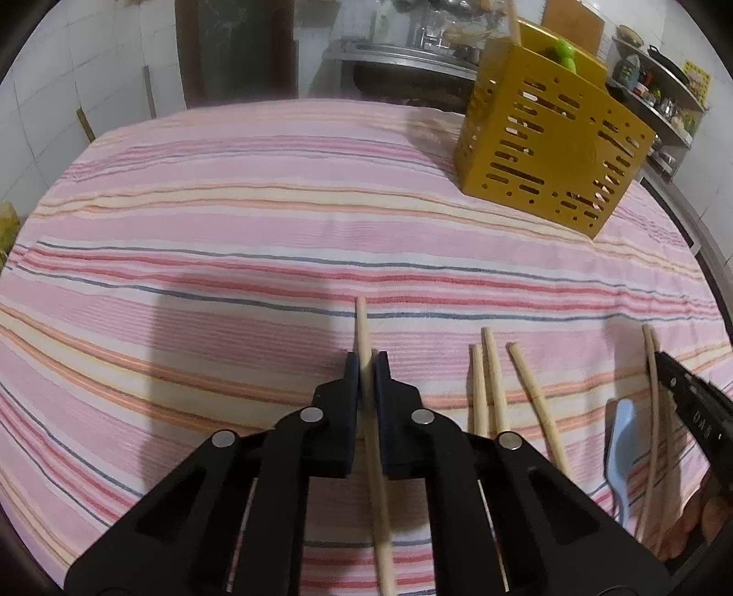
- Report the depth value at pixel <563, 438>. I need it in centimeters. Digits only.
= 10.4
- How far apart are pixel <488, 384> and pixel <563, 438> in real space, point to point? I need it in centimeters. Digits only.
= 5.4
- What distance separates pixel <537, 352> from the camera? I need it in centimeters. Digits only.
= 13.1
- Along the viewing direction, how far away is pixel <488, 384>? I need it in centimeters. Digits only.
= 12.2
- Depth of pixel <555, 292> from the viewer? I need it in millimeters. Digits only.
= 155
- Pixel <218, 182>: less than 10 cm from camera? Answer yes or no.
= no
